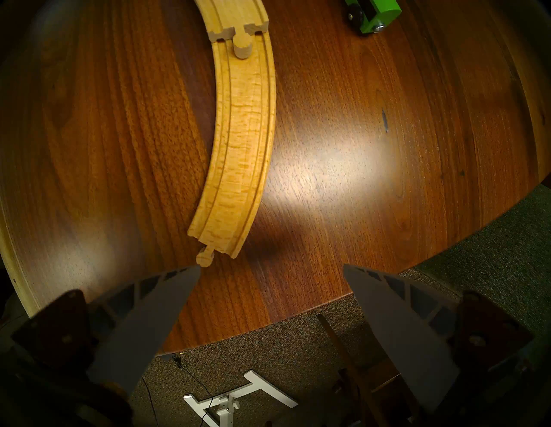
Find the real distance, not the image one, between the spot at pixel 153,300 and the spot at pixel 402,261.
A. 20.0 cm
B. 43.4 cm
A
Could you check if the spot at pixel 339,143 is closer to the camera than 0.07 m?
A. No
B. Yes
A
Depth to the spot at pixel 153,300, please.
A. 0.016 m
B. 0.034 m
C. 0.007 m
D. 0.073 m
D
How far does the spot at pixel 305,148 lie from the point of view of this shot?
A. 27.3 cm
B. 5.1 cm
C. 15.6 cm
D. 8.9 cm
C
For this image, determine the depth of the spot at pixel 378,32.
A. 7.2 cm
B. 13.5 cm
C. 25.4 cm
B
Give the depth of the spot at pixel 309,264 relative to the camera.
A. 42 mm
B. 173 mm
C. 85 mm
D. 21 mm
B
